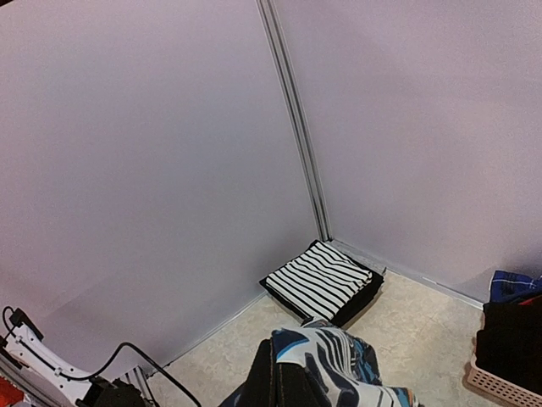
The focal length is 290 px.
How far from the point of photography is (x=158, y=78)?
54.7cm

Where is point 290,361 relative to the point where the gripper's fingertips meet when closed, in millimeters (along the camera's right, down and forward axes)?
(4, -7, -18)

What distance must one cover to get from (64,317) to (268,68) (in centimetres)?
80.2

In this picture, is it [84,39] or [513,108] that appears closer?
[513,108]

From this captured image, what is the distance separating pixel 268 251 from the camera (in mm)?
856

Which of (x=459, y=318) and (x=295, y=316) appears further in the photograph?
(x=295, y=316)

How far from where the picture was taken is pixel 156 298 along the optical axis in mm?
660

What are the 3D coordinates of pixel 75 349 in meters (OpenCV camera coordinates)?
(-0.491, 0.367, 0.541)

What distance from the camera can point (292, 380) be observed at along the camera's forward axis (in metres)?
0.07

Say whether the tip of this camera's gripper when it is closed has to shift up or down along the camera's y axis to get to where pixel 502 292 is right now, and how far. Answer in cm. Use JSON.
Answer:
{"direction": "down", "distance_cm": 13.0}

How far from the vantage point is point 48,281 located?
1.593 ft

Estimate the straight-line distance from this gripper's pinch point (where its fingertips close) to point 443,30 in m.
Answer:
0.53

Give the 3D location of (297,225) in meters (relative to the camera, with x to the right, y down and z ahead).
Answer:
(0.079, 0.074, 0.905)

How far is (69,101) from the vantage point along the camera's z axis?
0.45 m

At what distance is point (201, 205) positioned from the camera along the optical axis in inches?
26.98

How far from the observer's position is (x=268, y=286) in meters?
0.76

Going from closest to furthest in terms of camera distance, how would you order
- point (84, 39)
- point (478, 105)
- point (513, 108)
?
point (513, 108)
point (478, 105)
point (84, 39)

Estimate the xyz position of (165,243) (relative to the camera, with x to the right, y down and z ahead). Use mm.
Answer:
(-252, 98, 648)

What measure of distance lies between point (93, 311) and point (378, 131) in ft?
2.57

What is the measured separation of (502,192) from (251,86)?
61.7cm

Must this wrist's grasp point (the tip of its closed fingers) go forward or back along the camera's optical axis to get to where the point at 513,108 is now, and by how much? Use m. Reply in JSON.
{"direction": "forward", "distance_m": 0.248}

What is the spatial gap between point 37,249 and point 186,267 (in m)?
0.37

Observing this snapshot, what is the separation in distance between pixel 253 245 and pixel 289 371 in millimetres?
749

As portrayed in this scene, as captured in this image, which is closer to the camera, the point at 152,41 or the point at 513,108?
the point at 513,108

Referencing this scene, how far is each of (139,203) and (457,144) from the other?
664 millimetres

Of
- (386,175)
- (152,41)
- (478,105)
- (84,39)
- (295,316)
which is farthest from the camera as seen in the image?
(295,316)

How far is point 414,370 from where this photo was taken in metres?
0.49
